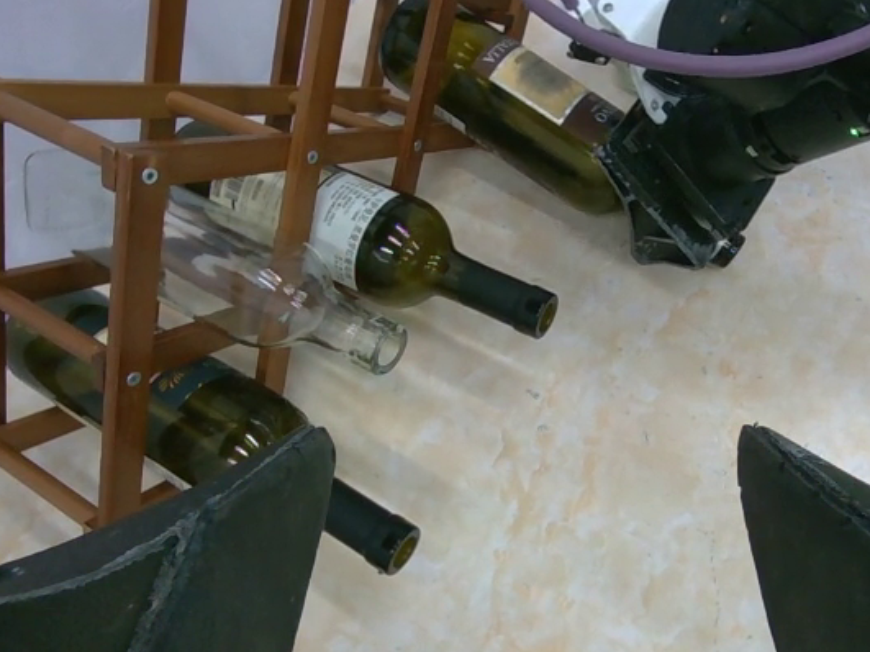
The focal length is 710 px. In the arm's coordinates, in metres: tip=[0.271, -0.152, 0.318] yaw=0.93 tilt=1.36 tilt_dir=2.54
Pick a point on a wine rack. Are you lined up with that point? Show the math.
Wine rack: pixel (295, 144)
Spot straight below the gripper: (632, 625)
Offset right in the image: about -0.159 m
Offset up in the image: about 0.236 m
Image right, in the arm's axes = (cos(yaw), sin(yaw)) = (cos(0.93), sin(0.93)) = (0.598, 0.802)
Image up, in the arm's axes = (-sin(yaw), cos(yaw)) = (-0.802, 0.598)
Move = offset right * image right + offset up * image up = -0.159 * (0.598, 0.802) + 0.236 * (-0.802, 0.598) = (-0.284, 0.014) m
Target = tip + move = (0.271, -0.152) + (-0.284, 0.014) = (-0.013, -0.138) m
Length of the move = sqrt((-0.284)^2 + 0.014^2) = 0.284 m
Lined up (within 0.02 m)? 0.284 >= 0.02, so no
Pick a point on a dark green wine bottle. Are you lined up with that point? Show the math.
Dark green wine bottle: pixel (382, 235)
Spot straight below the gripper: (632, 625)
Offset right in the image: about -0.129 m
Offset up in the image: about 0.215 m
Image right, in the arm's axes = (cos(yaw), sin(yaw)) = (cos(0.93), sin(0.93)) = (0.598, 0.802)
Image up, in the arm's axes = (-sin(yaw), cos(yaw)) = (-0.802, 0.598)
Move = offset right * image right + offset up * image up = -0.129 * (0.598, 0.802) + 0.215 * (-0.802, 0.598) = (-0.250, 0.025) m
Target = tip + move = (0.271, -0.152) + (-0.250, 0.025) = (0.021, -0.127) m
Length of the move = sqrt((-0.250)^2 + 0.025^2) = 0.251 m
Lined up (within 0.02 m)? 0.251 >= 0.02, so no
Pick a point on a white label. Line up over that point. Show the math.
White label: pixel (353, 199)
Spot straight below the gripper: (632, 625)
Offset right in the image: about -0.145 m
Offset up in the image: about 0.235 m
Image right, in the arm's axes = (cos(yaw), sin(yaw)) = (cos(0.93), sin(0.93)) = (0.598, 0.802)
Image up, in the arm's axes = (-sin(yaw), cos(yaw)) = (-0.802, 0.598)
Move = offset right * image right + offset up * image up = -0.145 * (0.598, 0.802) + 0.235 * (-0.802, 0.598) = (-0.275, 0.024) m
Target = tip + move = (0.271, -0.152) + (-0.275, 0.024) = (-0.004, -0.128) m
Length of the move = sqrt((-0.275)^2 + 0.024^2) = 0.276 m
Lined up before moving (within 0.02 m)? 0.276 >= 0.02, so no
